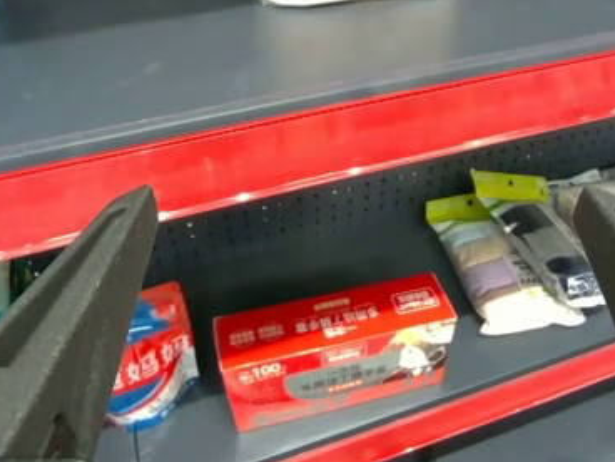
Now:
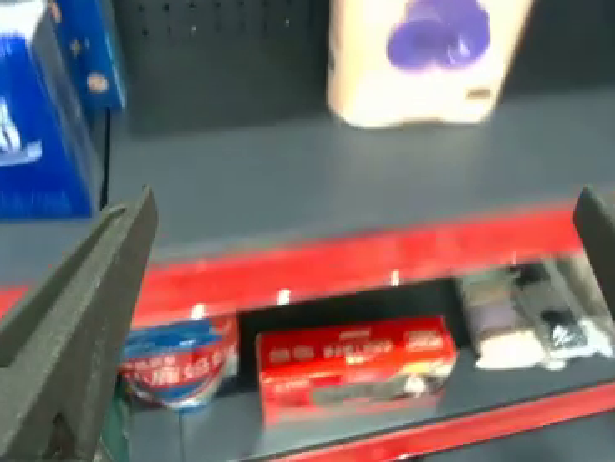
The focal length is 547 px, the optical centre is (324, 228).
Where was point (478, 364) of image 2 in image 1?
[483, 330]
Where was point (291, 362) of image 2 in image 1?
[257, 343]
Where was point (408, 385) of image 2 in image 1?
[403, 360]
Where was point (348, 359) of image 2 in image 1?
[327, 332]
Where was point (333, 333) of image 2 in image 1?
[304, 307]
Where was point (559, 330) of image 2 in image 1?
[572, 279]
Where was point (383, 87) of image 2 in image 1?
out of view
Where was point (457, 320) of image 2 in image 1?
[451, 278]
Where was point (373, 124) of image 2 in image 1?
[309, 1]
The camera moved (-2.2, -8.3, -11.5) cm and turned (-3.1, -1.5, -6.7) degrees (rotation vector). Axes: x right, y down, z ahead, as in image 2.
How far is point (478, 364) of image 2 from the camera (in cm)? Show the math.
In image 1: (483, 330)
Lens distortion: small
Corrected for the turn = (483, 330) rotated by (3.1, 1.5, 6.7) degrees = (486, 319)
Shift in y = 319 - 364 = -45 px
Pixels from centre = 319 - 228 = 91 px
Depth = (focal length × move down - pixels from centre × move ahead) / shift = (547 × (-8.3) - 91 × (-11.5)) / (-45) = (-4540.1 - (-1046.5)) / (-45) = -3493.6 / (-45) = 77.6 cm
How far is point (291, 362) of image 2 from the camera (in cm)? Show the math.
In image 1: (257, 343)
Lens distortion: small
Corrected for the turn = (257, 343) rotated by (3.1, 1.5, 6.7) degrees = (261, 305)
Shift in y = 305 - 362 = -57 px
Pixels from centre = 305 - 228 = 77 px
Depth = (focal length × move down - pixels from centre × move ahead) / shift = (547 × (-8.3) - 77 × (-11.5)) / (-57) = (-4540.1 - (-885.5)) / (-57) = -3654.6 / (-57) = 64.1 cm
